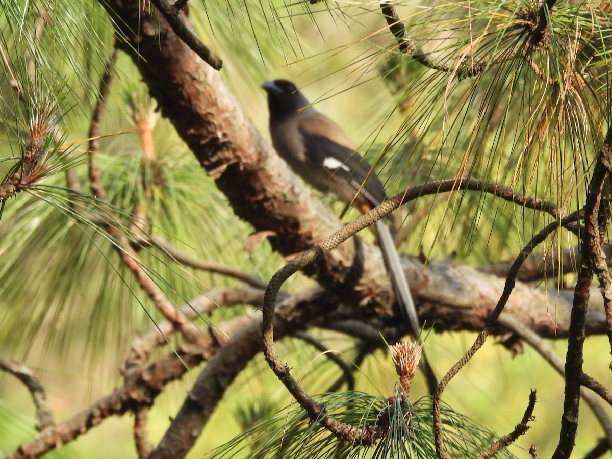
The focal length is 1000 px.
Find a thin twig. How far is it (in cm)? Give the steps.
Location: (96, 125)
Edge pixels: (94, 195), (116, 47)
Span in the image = sqrt((116 - 94)^2 + (195 - 47)^2) = 150 px
True span: about 17.7 cm
Distance from the camera = focal length * true span / span in the image = 1000 * 17.7 / 150 = 118.0 cm
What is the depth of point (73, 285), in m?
1.441
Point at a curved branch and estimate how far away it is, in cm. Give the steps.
Location: (352, 230)
Edge pixels: (274, 372), (519, 193)
Span in the image = sqrt((519 - 274)^2 + (372 - 193)^2) = 303 px
True span: about 25.3 cm
Distance from the camera = focal length * true span / span in the image = 1000 * 25.3 / 303 = 83.5 cm
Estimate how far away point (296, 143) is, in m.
1.773
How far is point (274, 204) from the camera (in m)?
1.181
